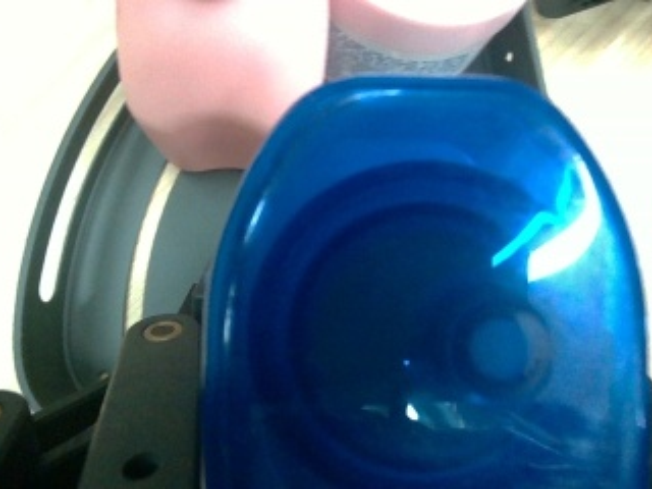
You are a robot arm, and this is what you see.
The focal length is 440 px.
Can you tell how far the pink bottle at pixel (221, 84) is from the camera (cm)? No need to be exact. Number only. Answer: 12
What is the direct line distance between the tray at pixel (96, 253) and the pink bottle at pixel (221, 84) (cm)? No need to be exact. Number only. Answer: 12
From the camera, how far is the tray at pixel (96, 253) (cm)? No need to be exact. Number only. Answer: 20
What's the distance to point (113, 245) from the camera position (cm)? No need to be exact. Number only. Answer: 20
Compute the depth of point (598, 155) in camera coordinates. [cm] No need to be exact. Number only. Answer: 23
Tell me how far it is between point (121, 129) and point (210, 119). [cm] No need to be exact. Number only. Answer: 9
